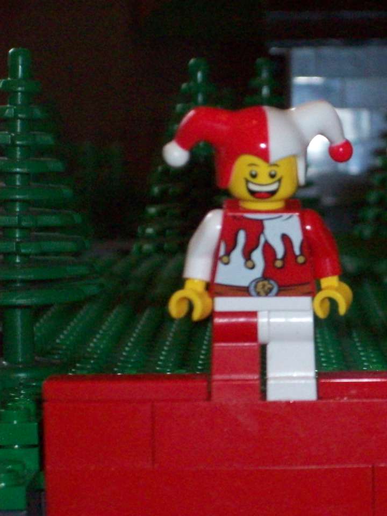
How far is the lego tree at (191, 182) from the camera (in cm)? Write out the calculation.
Edges: (203, 58), (148, 255)
Actual size ≈ 5.1 cm
Size in pixels = √((203 - 148)² + (255 - 58)²) = 205 px
Focal length ≈ 2200 px
Depth = focal length × actual size / size in pixels = 2200 × 5.1 / 205 = 54.7 cm
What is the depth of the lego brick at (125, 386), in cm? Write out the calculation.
Edges: (42, 387), (209, 387)
Actual size ≈ 2.5 cm
Size in pixels = 209 - 42 = 167 px
Depth = focal length × actual size / size in pixels = 2200 × 2.5 / 167 = 32.9 cm
